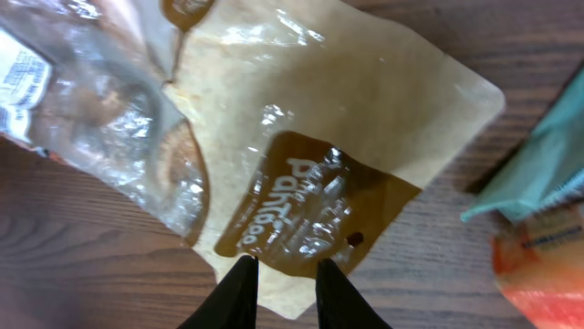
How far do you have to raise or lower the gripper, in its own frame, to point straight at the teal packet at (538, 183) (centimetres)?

The gripper should go 2.9 cm up.

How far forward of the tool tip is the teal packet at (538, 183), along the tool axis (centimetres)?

Around 0.6 cm forward.

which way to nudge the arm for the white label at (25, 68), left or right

Pretty sure it's left.

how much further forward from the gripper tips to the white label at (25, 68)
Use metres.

0.062 m in the pointing direction.

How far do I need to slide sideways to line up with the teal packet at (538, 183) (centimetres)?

Around 7.5 cm to the right.

